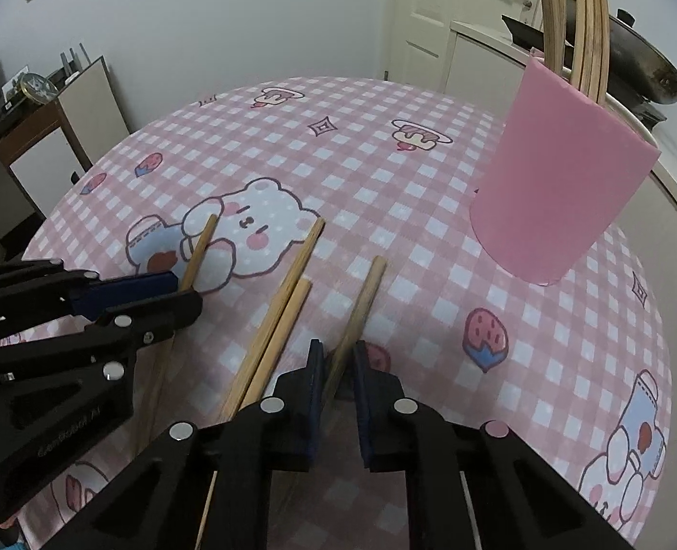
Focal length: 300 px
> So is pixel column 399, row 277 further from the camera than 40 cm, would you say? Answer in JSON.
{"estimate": false}
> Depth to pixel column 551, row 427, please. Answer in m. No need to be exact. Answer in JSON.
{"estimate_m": 0.10}
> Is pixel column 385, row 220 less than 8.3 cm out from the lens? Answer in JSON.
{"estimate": false}
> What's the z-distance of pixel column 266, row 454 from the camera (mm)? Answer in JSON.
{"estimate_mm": 62}
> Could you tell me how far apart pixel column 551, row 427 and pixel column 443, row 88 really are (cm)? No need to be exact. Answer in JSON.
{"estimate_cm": 57}
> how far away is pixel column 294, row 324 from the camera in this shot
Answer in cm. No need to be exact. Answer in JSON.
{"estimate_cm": 13}
